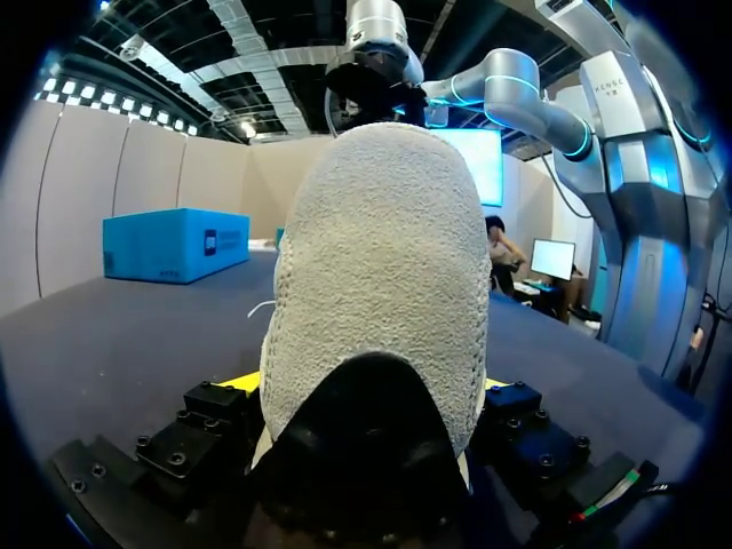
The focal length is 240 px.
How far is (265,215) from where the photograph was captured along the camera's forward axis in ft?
7.910

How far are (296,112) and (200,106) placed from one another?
7.786 feet

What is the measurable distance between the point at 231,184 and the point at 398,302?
2.873 metres

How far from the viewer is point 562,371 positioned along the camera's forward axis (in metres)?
0.161

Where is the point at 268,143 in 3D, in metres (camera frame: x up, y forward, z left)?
(1.540, 2.264, 1.084)

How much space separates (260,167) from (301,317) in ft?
9.236

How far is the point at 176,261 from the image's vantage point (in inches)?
13.68

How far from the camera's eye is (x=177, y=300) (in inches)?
10.90

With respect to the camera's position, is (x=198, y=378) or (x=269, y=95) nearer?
(x=198, y=378)

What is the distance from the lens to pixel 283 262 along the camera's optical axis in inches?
2.78

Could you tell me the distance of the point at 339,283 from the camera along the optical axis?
6.4cm

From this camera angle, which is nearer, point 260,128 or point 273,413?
point 273,413

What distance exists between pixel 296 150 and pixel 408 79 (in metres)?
2.455

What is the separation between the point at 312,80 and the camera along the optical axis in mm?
3450

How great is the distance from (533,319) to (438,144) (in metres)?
0.362

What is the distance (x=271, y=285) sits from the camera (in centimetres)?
42.1

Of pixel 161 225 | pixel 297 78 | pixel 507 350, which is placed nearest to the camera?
pixel 507 350

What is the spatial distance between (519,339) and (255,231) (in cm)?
265.9

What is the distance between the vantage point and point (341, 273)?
0.064m

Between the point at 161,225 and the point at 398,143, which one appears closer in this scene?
the point at 398,143

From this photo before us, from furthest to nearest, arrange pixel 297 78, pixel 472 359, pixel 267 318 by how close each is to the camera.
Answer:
pixel 297 78
pixel 267 318
pixel 472 359

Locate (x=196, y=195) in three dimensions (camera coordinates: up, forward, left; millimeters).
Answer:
(888, 1967, 1755)

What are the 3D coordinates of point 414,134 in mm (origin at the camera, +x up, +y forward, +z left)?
(48, 69, -17)
